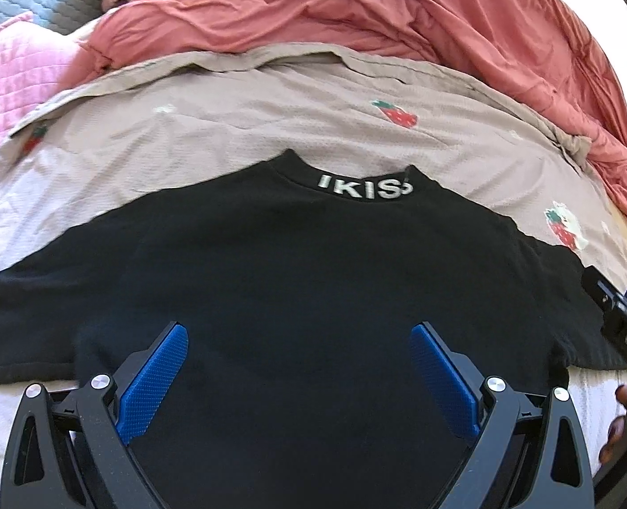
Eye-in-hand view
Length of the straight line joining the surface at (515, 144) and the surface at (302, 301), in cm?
45.9
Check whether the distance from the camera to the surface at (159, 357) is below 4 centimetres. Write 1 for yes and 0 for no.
0
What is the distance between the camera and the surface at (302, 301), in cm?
18.4
